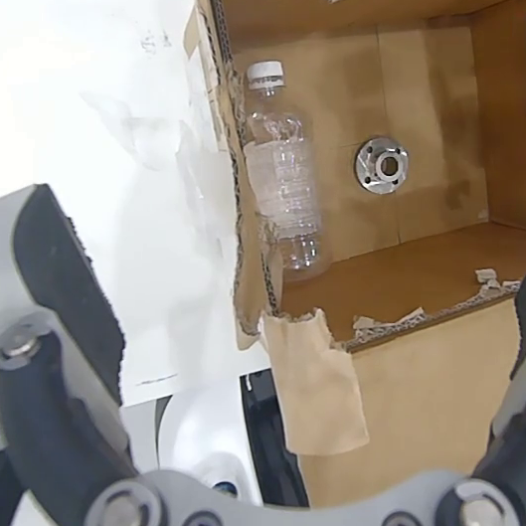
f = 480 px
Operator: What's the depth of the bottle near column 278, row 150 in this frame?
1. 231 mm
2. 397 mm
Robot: 2
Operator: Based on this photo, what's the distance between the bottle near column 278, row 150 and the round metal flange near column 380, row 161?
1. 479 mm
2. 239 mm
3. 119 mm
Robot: 3
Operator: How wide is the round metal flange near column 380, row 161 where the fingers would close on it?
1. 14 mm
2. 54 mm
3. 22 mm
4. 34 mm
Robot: 2
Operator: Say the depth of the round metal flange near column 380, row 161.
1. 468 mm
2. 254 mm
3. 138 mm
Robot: 1
